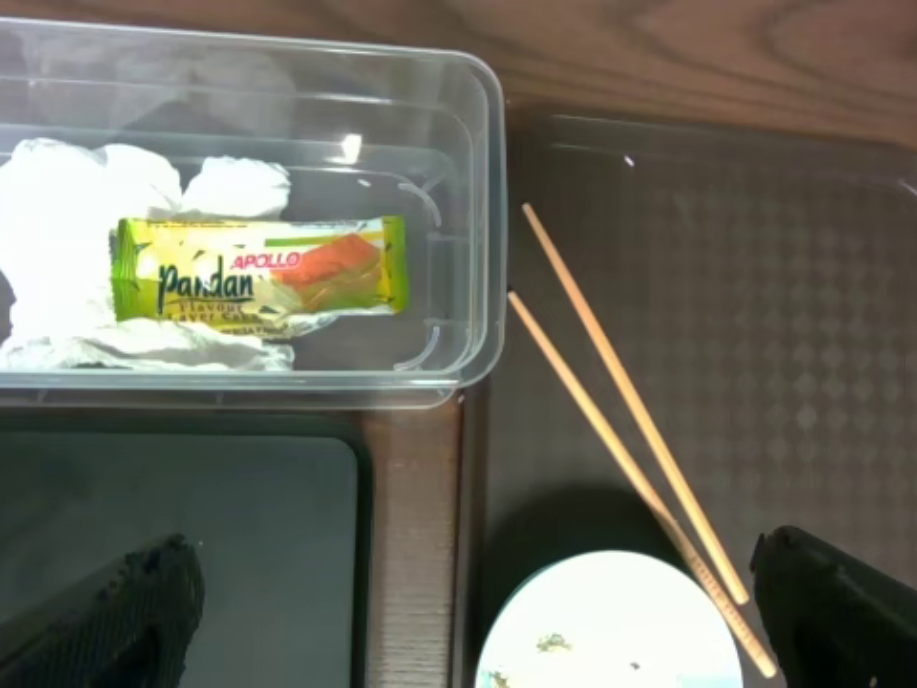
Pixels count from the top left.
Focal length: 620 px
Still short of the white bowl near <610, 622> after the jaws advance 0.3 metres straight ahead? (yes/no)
no
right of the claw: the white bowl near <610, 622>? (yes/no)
yes
